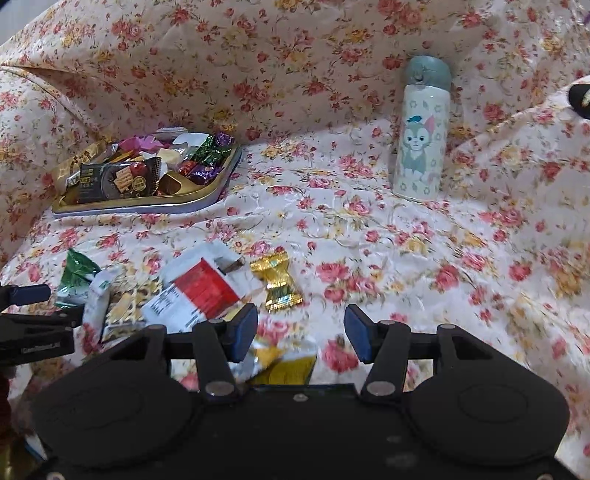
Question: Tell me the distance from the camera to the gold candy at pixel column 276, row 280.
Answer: 230 millimeters

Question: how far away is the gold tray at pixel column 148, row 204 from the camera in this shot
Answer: 287 millimeters

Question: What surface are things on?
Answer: They are on a white cloth with a red and yellow floral print.

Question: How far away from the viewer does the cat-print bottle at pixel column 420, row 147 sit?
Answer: 308 millimeters

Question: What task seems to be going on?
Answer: Sorting wrapped sweets

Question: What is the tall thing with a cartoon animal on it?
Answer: It is a white bottle with a blue-green lid.

